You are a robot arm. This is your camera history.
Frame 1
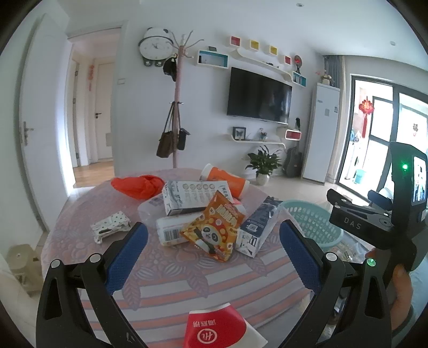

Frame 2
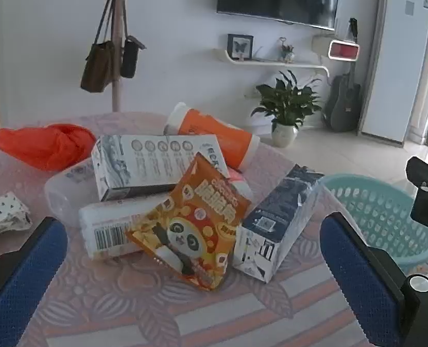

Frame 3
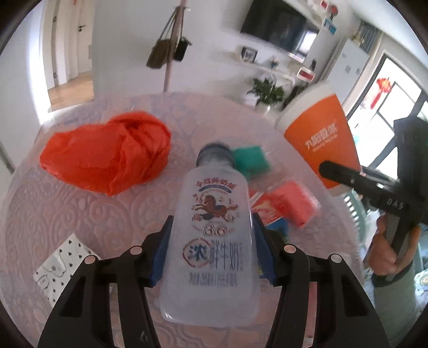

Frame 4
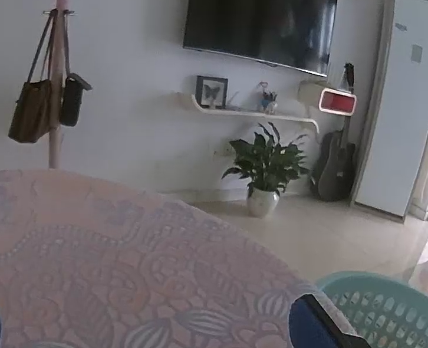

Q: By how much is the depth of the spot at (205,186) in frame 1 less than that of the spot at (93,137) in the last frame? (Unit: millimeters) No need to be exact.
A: 1381
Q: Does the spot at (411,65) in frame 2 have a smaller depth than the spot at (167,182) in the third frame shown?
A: Nope
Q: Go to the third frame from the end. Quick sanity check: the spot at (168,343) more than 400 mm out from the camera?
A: Nope
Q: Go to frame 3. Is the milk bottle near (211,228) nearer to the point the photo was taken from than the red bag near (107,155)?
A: Yep
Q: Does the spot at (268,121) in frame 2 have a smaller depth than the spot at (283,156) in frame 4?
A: Nope
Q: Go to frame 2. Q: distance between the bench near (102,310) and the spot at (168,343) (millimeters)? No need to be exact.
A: 56
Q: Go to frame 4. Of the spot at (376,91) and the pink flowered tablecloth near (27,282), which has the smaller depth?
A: pink flowered tablecloth near (27,282)
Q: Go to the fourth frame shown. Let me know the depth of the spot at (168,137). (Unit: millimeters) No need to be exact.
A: 1891
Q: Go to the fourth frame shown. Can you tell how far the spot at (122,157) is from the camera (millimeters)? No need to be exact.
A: 1797
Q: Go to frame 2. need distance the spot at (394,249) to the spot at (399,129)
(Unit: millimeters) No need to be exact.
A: 2342
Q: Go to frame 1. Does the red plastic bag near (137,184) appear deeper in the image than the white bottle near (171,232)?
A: Yep
